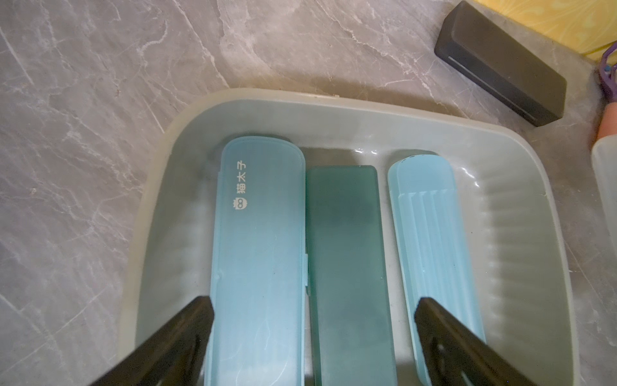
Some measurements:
Is the surface at (301, 109) in front of the surface at (455, 289), as seen from the camera? Return a boolean.
true
Give me the range from the camera to the surface at (188, 23). (in inches)
Maybe 8.5 inches.
Which has the larger distance to the camera, the surface at (216, 27) or the surface at (276, 100)?
The surface at (216, 27) is more distant.
Checking: how far is the surface at (347, 83) from my camera right now, in inches?
It's about 9.8 inches away.
Taking depth into account, what's the distance between the surface at (301, 109) and the surface at (107, 368), in inches?
Approximately 9.3 inches.
For this image, determine the depth of the surface at (107, 368). (in inches)
The surface at (107, 368) sits about 6.4 inches away.
Judging from the image, how far is the surface at (216, 27) from the surface at (188, 23), in inches?
1.0 inches
